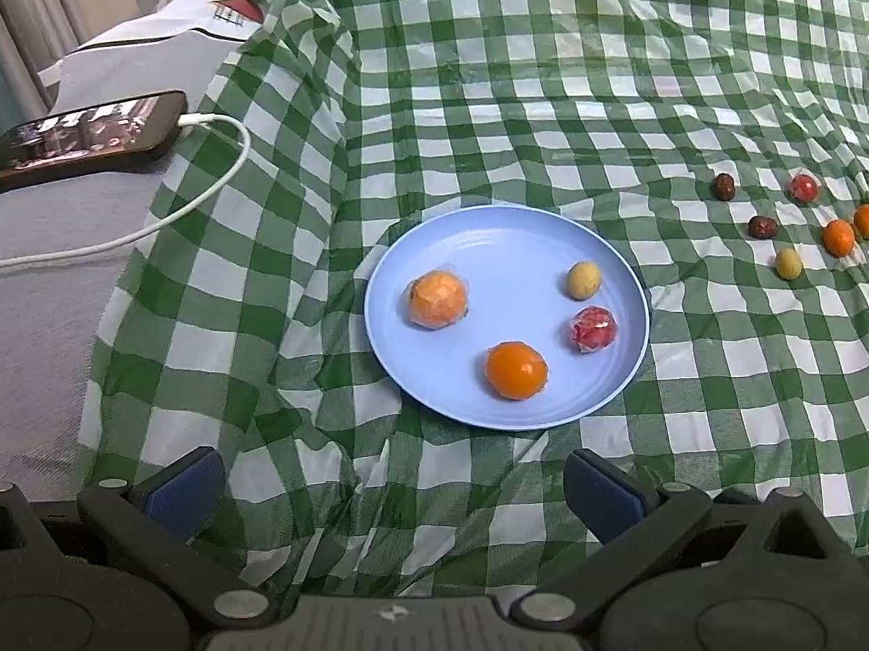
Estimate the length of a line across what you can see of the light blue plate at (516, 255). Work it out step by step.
Actual span: about 19.9 cm
Edges: (369, 283), (644, 352)
Span in the image = sqrt((644 - 369)^2 + (352 - 283)^2) = 284 px
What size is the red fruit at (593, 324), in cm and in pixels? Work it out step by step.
Actual span: about 3.1 cm
Edges: (593, 306), (593, 351)
Span in the image = 351 - 306 = 45 px
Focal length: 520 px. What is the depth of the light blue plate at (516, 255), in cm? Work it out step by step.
Depth = focal length * actual span / span in the image = 520 * 19.9 / 284 = 36.4 cm
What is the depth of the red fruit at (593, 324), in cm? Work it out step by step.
Depth = focal length * actual span / span in the image = 520 * 3.1 / 45 = 35.8 cm
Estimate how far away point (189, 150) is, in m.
0.32
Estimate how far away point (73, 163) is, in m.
0.27
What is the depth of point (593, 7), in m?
0.53
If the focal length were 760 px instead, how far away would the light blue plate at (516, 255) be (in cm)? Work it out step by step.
Depth = focal length * actual span / span in the image = 760 * 19.9 / 284 = 53.3 cm
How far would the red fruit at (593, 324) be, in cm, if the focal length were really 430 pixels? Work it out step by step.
Depth = focal length * actual span / span in the image = 430 * 3.1 / 45 = 29.6 cm
